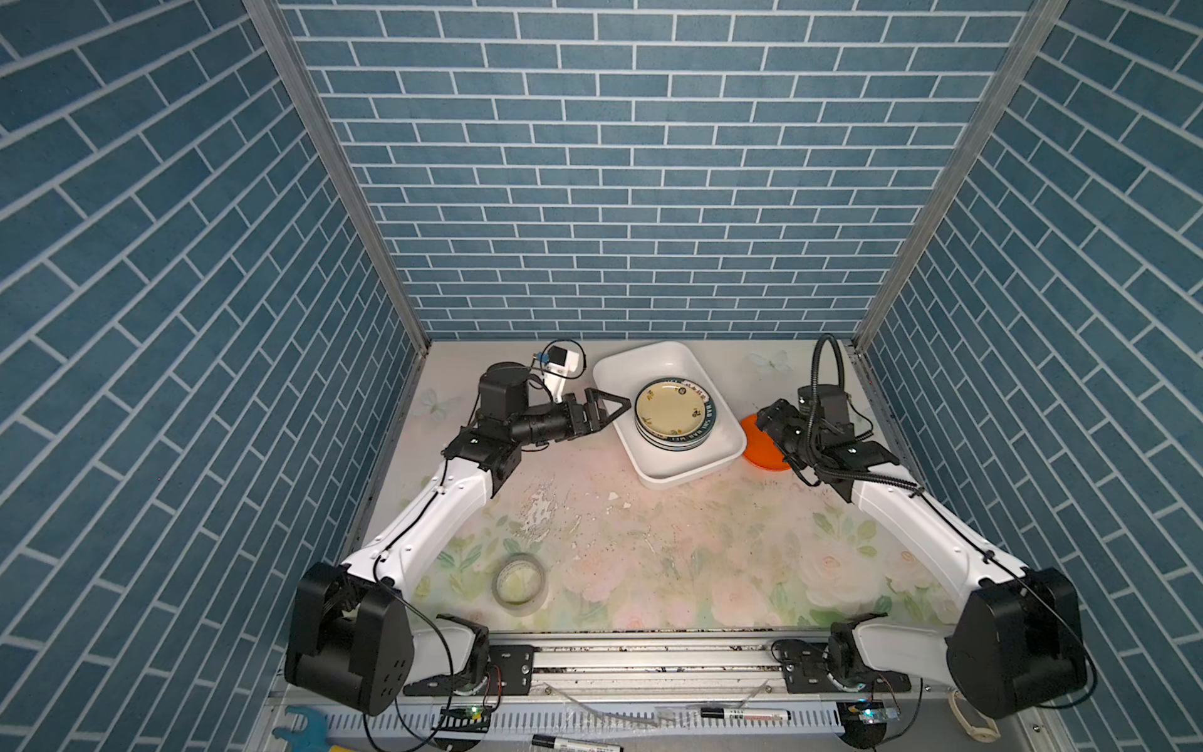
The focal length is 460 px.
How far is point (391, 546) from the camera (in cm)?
45.8
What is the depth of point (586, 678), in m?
0.745
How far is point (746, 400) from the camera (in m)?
1.125
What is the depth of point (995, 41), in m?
0.772
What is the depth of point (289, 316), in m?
0.776
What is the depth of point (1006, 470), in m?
0.803
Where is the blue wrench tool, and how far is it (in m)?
(314, 737), 0.687 m
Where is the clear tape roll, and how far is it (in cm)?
(520, 582), 84.7 cm
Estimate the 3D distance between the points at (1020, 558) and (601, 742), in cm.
74.4
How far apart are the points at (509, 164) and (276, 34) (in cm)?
39.3
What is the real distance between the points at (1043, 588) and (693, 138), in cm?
83.4
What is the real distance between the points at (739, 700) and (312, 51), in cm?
127.3
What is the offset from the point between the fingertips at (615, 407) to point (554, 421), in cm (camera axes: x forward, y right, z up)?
-7.6, -8.9, -1.7
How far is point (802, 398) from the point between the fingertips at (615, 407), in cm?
29.1
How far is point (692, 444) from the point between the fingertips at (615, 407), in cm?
30.0
